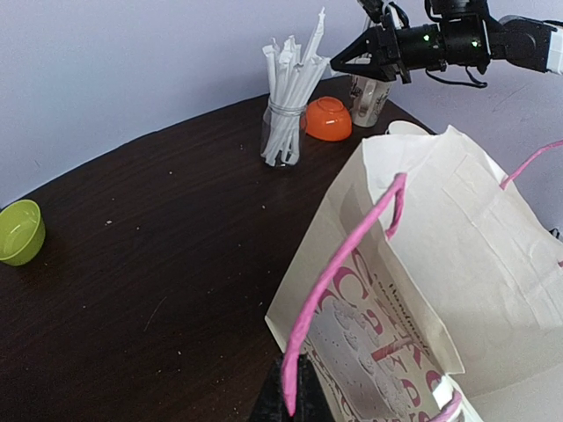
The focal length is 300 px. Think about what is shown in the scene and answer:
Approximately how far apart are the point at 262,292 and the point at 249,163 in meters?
0.247

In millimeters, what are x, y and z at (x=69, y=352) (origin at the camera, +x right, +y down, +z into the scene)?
(-284, 171, 281)

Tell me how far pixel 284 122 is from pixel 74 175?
1.331 ft

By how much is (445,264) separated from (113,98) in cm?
57.9

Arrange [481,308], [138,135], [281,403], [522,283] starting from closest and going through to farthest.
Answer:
1. [281,403]
2. [522,283]
3. [481,308]
4. [138,135]

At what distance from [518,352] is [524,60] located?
0.305 meters

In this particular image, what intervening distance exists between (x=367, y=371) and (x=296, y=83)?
0.387m

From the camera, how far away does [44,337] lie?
28.4cm

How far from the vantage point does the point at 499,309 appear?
192 mm

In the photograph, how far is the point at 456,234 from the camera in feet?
0.720

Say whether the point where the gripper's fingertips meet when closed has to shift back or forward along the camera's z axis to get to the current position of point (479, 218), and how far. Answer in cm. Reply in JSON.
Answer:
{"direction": "forward", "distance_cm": 10.5}

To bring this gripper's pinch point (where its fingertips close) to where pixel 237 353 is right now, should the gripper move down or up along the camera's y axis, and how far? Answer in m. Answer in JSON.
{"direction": "down", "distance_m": 0.108}

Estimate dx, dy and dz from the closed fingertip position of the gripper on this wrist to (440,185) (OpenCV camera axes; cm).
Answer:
(11.7, -8.0, 11.8)

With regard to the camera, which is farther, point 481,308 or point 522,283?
point 481,308

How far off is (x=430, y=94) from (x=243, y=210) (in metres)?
0.611

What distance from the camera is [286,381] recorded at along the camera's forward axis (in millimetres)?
74

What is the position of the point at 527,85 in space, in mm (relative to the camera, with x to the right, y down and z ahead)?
(540, -305, 474)

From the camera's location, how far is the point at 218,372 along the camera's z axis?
309 mm

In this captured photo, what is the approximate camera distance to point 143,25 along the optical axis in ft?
1.288

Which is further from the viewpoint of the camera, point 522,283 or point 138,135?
point 138,135

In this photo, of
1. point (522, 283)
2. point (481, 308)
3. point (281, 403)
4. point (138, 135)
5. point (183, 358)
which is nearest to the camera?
point (281, 403)

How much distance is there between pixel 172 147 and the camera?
0.525 meters

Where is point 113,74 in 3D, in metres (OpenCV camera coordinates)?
(-0.317, -0.261, 0.420)

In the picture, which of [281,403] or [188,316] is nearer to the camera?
[281,403]

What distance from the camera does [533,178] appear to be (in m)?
0.544

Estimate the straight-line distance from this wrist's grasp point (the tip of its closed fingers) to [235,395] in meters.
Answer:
0.258

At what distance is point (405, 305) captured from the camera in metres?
0.112
